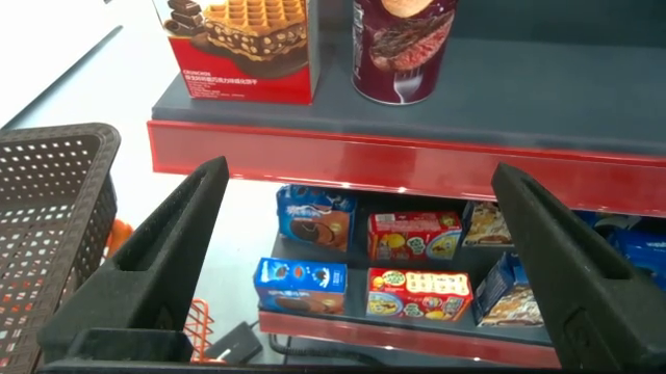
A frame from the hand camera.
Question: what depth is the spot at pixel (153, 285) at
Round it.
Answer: That's 0.08 m.

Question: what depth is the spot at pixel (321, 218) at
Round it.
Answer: That's 0.56 m.

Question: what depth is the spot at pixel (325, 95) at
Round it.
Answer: That's 0.25 m.

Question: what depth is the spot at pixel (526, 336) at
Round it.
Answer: That's 0.50 m.

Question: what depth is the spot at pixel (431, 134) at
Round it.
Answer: That's 0.23 m.

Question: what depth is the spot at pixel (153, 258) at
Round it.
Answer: That's 0.08 m.

